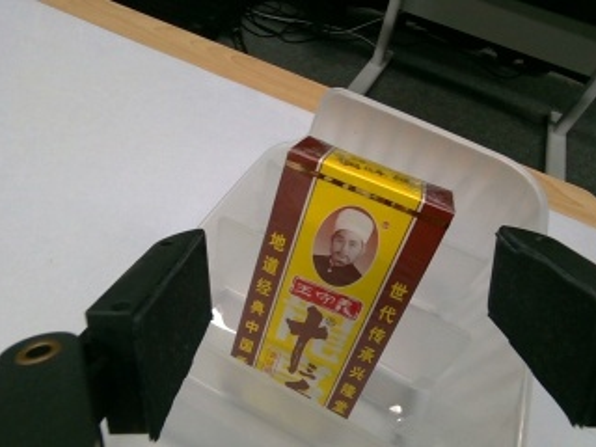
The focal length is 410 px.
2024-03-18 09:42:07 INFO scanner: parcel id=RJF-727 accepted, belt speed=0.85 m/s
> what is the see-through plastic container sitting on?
a white table
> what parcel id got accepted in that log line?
the parcel id was RJF-727.
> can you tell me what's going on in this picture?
a yellow and dark red box with chinese writing and a man's portrait stands in a clear plastic bin on a white table, with a gripper's fingers at the sides.
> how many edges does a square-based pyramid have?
a square-based pyramid has eight edges.
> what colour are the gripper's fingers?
black
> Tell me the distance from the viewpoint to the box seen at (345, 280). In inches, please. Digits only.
5.9
